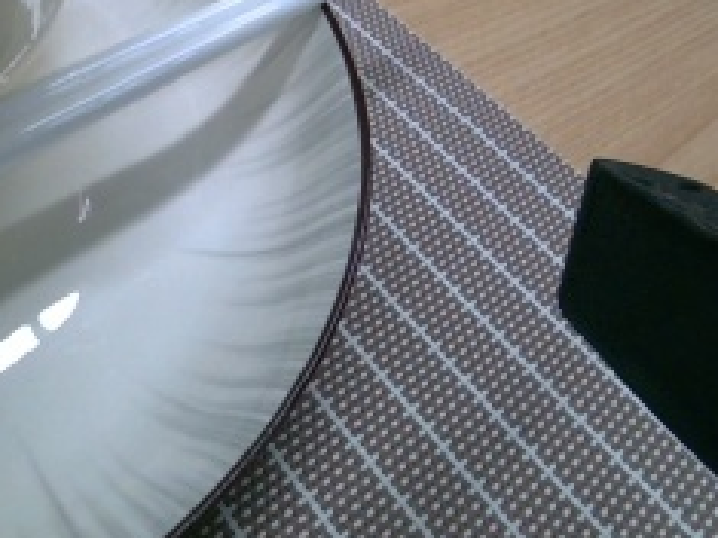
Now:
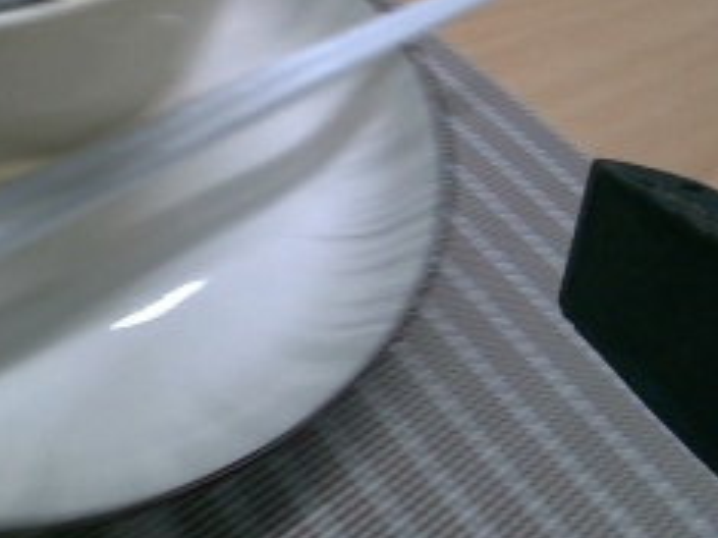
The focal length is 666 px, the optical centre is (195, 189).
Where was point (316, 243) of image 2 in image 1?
[211, 257]
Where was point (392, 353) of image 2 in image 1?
[309, 391]
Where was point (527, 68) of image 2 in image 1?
[469, 31]
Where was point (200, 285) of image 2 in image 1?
[65, 316]
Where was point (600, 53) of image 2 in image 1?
[550, 12]
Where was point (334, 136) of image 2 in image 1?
[239, 119]
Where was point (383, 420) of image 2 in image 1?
[291, 480]
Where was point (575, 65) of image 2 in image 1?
[523, 27]
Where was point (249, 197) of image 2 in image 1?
[132, 199]
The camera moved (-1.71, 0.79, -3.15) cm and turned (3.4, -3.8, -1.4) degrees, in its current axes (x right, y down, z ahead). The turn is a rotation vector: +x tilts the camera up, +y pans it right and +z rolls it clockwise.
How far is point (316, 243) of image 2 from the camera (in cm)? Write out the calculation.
In image 1: (211, 257)
Lens distortion: small
With the camera's turn undone = (211, 257) rotated by (-3.4, 3.8, 1.4) degrees = (253, 298)
Parallax in x = 253 - 316 = -63 px
Pixels from centre = 253 - 195 = 58 px
Depth = (focal length · move right - pixels from centre · move ahead) / parallax = (666 · (-1.71) - 58 · (-3.15)) / (-63) = (-1138.86 - (-182.7)) / (-63) = -956.16 / (-63) = 15.2 cm
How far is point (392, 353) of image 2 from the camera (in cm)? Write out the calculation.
In image 1: (309, 391)
Lens distortion: small
With the camera's turn undone = (309, 391) rotated by (-3.4, 3.8, 1.4) degrees = (352, 442)
Parallax in y = 442 - 353 = 89 px
Pixels from centre = 442 - 189 = 253 px
Depth = (focal length · move down - pixels from centre · move ahead) / parallax = (666 · 0.79 - 253 · (-3.15)) / 89 = (526.14 - (-796.95)) / 89 = 1323.09 / 89 = 14.9 cm
